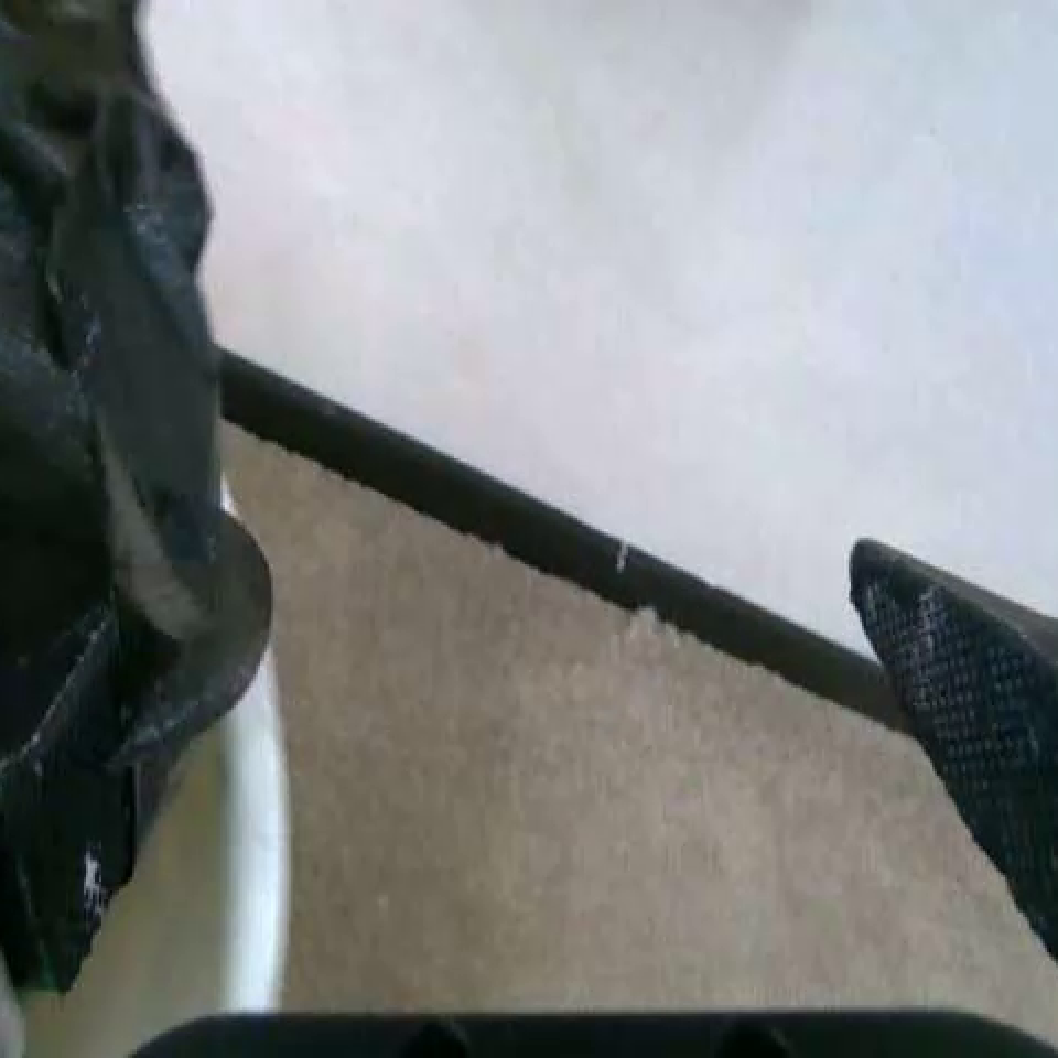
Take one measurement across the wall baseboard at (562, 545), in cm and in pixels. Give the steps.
True size ~ 4.6 cm
Edges: (549, 574), (574, 521)
Apparent size = sqrt((574 - 549)**2 + (574 - 521)**2) = 59 px
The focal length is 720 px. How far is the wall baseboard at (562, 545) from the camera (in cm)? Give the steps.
Distance from the camera = focal length * true size / apparent size = 720 * 4.6 / 59 = 56.1 cm
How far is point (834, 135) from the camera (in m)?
0.317
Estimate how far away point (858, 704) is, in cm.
60.8
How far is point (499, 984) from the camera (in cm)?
45.3
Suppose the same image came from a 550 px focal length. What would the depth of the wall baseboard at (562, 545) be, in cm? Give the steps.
Distance from the camera = focal length * true size / apparent size = 550 * 4.6 / 59 = 42.9 cm
